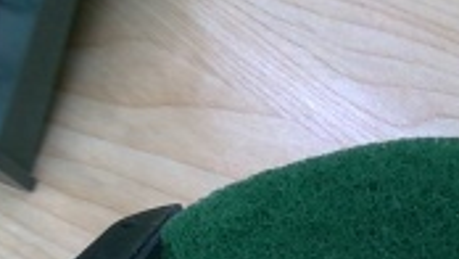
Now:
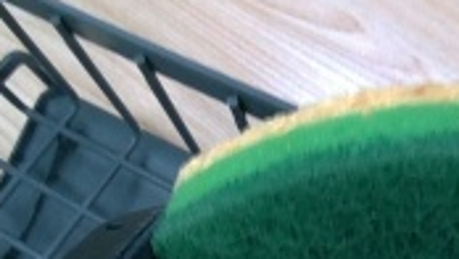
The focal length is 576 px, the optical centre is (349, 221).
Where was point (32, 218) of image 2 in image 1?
out of view
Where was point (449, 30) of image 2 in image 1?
out of view
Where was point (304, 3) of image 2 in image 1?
out of view
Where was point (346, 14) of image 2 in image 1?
out of view
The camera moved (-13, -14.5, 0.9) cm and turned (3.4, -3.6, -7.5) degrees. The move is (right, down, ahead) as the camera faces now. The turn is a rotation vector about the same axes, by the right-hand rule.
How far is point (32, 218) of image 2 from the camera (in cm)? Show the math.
Match in image 1: out of view, so can't triangulate
Estimated depth ≈ 19.4 cm
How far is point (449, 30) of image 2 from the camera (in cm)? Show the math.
Match in image 1: out of view, so can't triangulate
Estimated depth ≈ 25.6 cm
